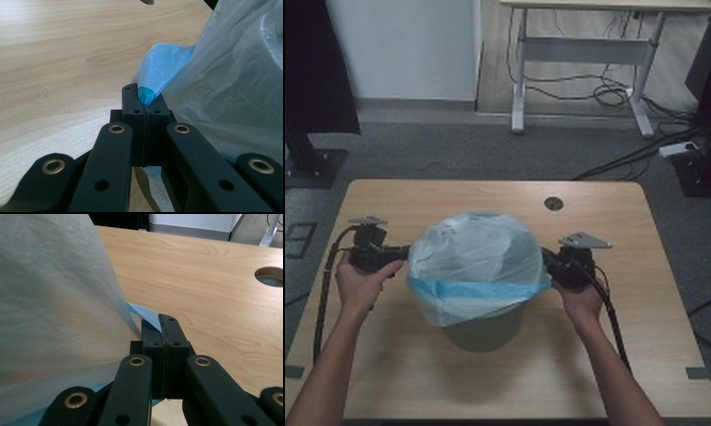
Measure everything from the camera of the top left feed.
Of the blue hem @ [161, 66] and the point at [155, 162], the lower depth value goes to the point at [155, 162].
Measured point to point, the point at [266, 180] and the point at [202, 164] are 17 mm apart.
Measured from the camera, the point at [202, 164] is 61 mm away.
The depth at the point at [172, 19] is 431 mm.
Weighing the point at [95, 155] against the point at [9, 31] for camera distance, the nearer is the point at [95, 155].
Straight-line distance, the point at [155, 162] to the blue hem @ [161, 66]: 64 mm.
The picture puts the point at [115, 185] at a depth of 51 mm.
